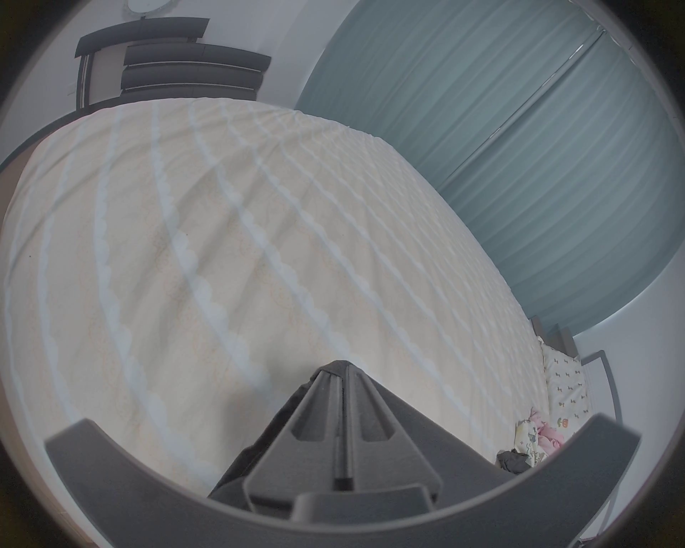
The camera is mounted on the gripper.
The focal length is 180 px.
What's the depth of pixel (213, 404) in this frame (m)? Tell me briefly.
The camera is 0.095 m from pixel (213, 404).
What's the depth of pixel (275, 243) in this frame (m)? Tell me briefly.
The camera is 0.192 m from pixel (275, 243).
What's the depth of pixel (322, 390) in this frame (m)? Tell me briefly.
The camera is 0.073 m from pixel (322, 390).
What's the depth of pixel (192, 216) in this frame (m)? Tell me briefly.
The camera is 0.153 m from pixel (192, 216).
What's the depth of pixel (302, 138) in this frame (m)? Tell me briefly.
The camera is 0.374 m from pixel (302, 138).
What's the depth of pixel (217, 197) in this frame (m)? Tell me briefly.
The camera is 0.179 m from pixel (217, 197).
